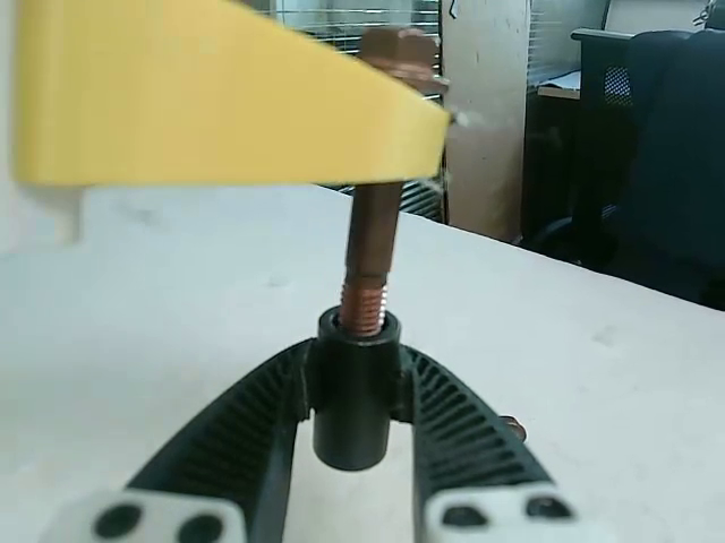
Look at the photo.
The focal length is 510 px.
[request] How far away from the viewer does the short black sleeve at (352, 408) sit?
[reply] ~5in
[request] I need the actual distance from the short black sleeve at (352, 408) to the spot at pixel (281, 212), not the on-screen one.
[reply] ~18in
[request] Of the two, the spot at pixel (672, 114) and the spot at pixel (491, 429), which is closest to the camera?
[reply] the spot at pixel (491, 429)
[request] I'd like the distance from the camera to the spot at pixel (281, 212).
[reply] ~22in
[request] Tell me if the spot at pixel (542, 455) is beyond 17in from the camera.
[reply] no
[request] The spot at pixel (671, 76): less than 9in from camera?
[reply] no
